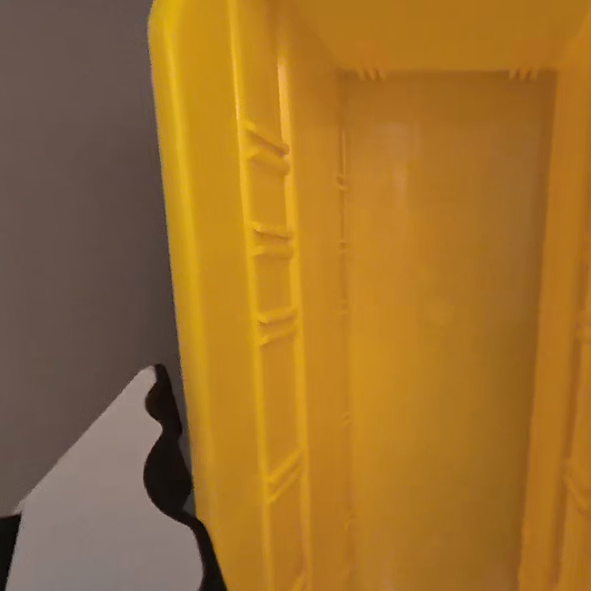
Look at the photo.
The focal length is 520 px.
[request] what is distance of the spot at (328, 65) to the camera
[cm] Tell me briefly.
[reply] The spot at (328, 65) appears at a camera distance of 18.9 cm.
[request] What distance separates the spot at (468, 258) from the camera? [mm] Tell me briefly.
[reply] Looking through the camera, the spot at (468, 258) is about 188 mm away.
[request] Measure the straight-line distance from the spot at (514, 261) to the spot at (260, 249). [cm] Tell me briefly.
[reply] Taking depth into account, the spot at (514, 261) and the spot at (260, 249) are 9.5 cm apart.
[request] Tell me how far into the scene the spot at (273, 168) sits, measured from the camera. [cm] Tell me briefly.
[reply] The spot at (273, 168) lies at roughly 15.7 cm from the camera.
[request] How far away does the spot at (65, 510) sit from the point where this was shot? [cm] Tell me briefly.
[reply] The z-distance from the camera to the spot at (65, 510) is 8.9 cm.
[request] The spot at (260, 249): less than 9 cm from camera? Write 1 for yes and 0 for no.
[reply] 0
